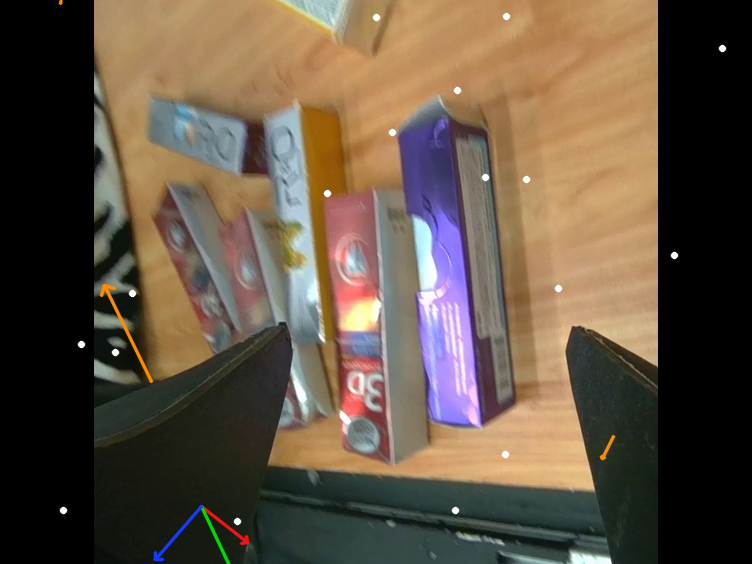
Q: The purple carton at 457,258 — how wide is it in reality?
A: 5.2 centimeters.
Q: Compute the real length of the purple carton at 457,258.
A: 19.6 centimeters.
